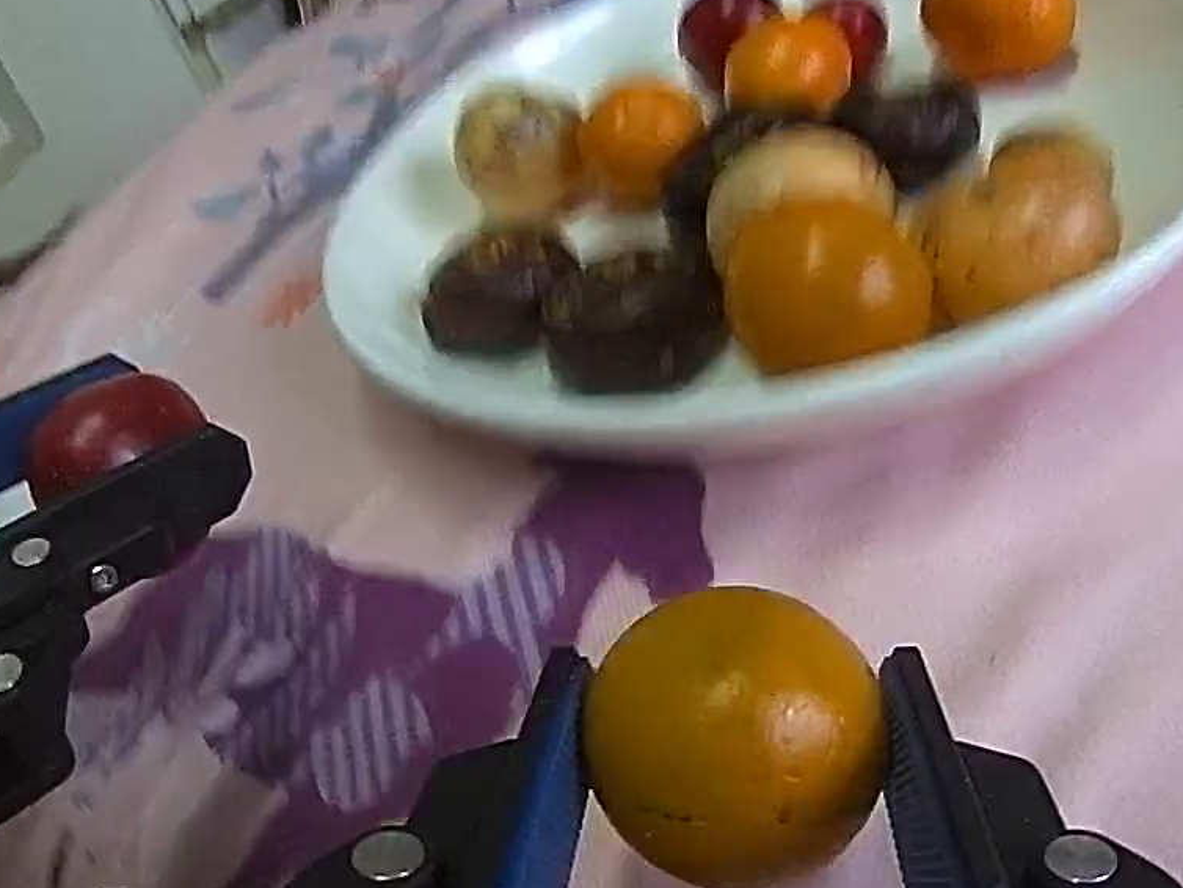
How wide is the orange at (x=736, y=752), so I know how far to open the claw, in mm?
34 millimetres.

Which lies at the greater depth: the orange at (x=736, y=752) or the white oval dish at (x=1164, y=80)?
The white oval dish.

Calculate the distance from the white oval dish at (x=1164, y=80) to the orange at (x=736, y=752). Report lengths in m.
0.222 metres.

